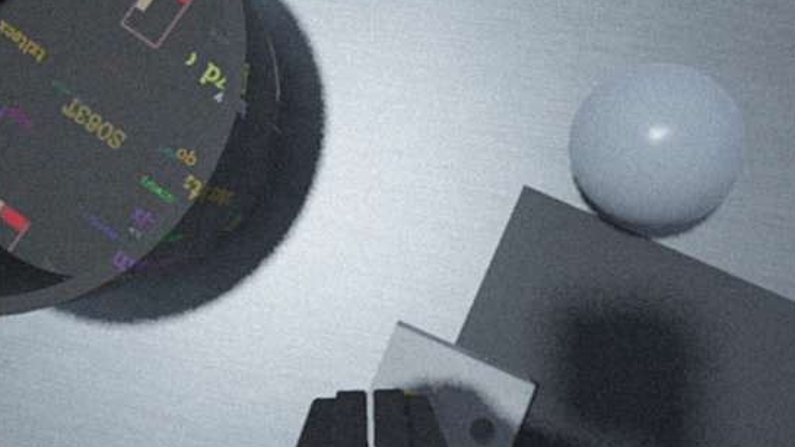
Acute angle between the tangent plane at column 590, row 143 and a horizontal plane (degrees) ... 62
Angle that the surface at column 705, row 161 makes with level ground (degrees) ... 24
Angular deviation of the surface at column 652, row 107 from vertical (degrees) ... 67
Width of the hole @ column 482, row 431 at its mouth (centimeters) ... 0.7
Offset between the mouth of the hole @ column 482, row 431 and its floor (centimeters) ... 0.6
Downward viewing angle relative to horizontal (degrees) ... 85
